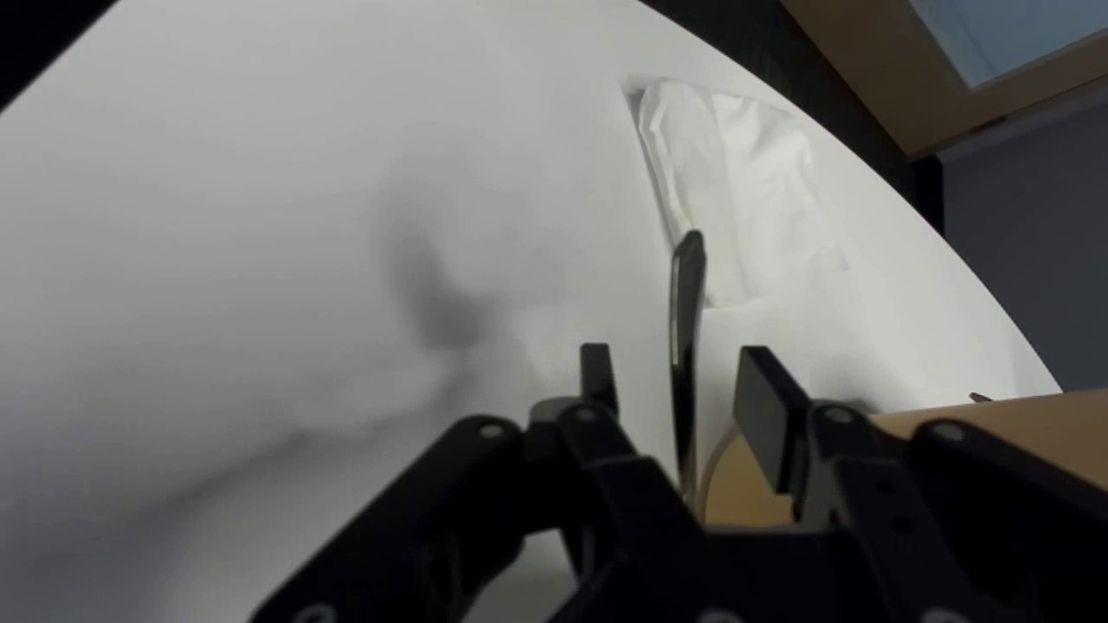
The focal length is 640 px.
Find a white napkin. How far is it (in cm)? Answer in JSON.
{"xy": [729, 152], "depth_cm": 30.7}
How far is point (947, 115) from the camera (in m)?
2.241
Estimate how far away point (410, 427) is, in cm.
18.0
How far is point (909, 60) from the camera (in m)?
2.105
